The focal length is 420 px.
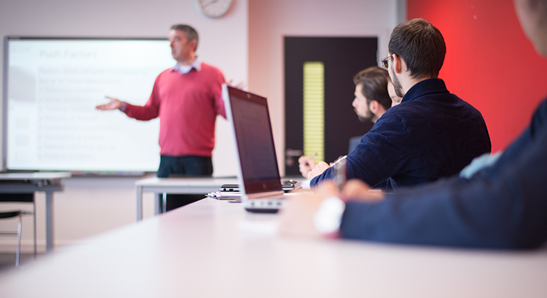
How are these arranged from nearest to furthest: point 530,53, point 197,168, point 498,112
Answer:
point 530,53 → point 498,112 → point 197,168

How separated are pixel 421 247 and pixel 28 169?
15.9 ft

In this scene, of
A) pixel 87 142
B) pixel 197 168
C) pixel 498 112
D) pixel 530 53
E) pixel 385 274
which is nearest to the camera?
pixel 385 274

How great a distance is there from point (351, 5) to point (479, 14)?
2449 millimetres

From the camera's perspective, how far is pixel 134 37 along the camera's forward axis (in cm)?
447

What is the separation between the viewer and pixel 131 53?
14.7 ft

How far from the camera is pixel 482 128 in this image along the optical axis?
5.09 feet

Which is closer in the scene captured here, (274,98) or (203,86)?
(203,86)

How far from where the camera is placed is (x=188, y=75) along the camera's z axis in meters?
3.51

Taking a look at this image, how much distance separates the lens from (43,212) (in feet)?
14.9

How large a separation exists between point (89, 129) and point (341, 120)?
2801 mm

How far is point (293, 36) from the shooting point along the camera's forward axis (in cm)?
483

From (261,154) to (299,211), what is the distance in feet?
1.79

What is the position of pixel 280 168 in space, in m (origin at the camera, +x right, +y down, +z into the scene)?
(0.08, 0.22, 4.74)

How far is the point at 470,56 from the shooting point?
276 cm

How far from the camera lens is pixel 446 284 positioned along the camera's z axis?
47 cm

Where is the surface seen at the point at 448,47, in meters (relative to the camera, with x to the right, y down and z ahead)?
(1.37, -0.80, 3.27)

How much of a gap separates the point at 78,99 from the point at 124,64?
635mm

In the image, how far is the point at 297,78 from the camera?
4800 mm

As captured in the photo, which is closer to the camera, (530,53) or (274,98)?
(530,53)

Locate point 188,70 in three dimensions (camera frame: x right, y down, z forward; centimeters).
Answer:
(-72, -67, 351)

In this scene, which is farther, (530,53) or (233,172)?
(233,172)

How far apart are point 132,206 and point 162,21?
203 centimetres
